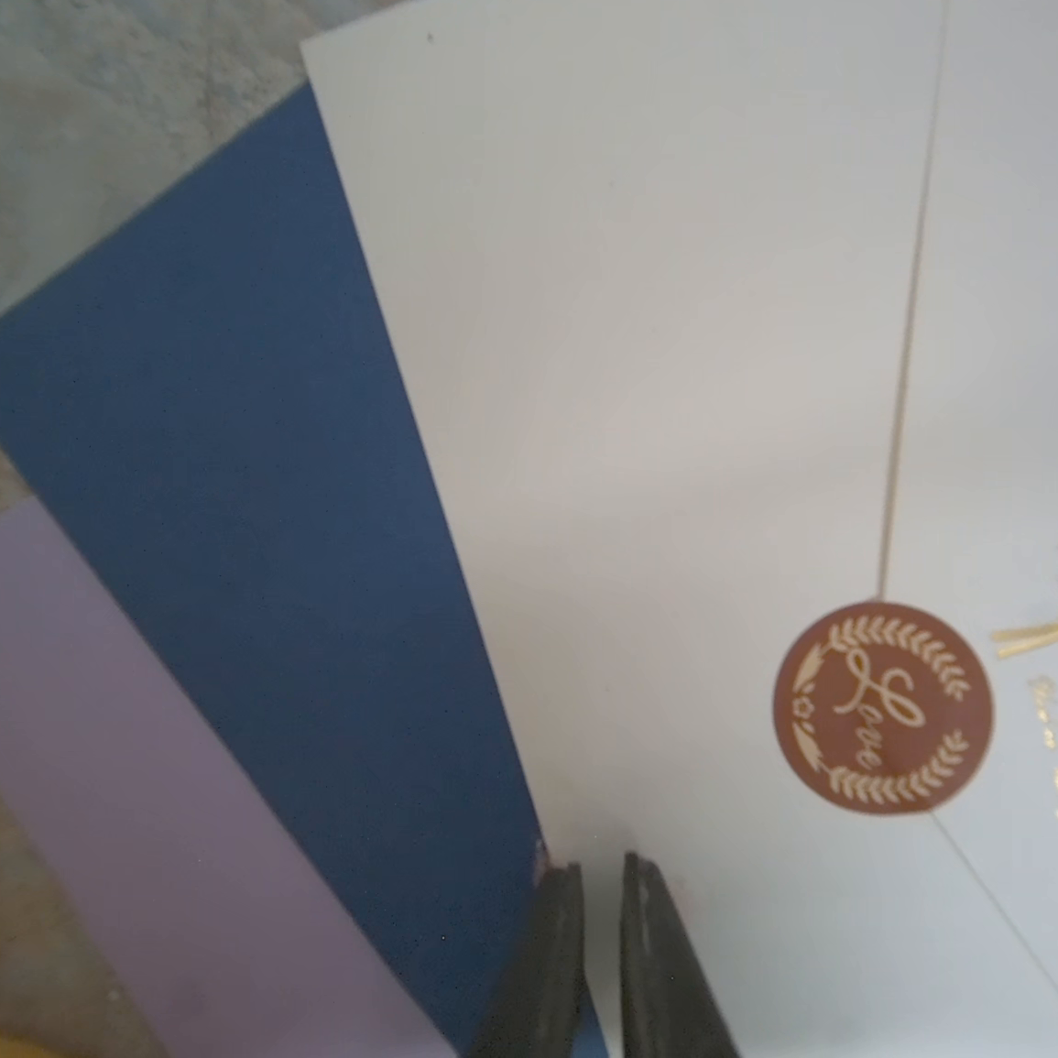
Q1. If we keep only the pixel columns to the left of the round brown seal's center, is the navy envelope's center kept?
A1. Yes.

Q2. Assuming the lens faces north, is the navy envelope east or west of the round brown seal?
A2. West.

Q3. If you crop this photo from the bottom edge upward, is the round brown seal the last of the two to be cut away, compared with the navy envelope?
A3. No.

